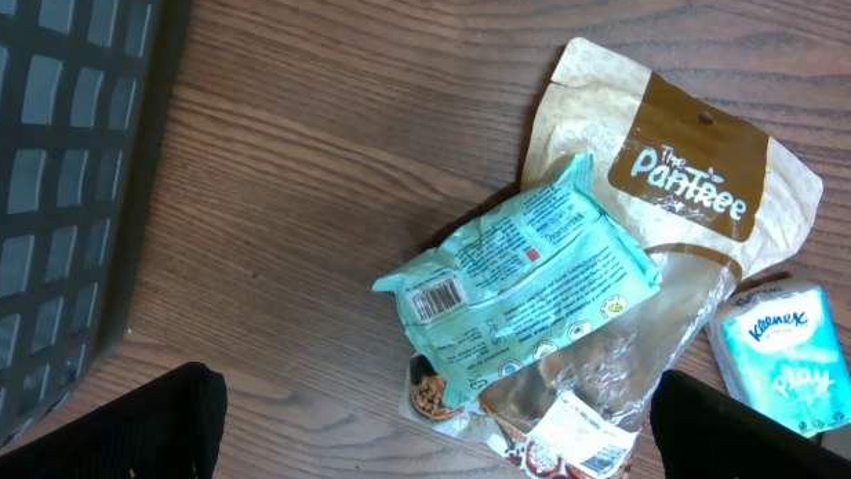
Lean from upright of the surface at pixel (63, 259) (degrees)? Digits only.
10
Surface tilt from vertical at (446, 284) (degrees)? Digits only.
67
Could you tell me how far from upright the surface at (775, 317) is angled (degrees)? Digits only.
80
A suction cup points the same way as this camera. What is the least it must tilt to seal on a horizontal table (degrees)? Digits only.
12
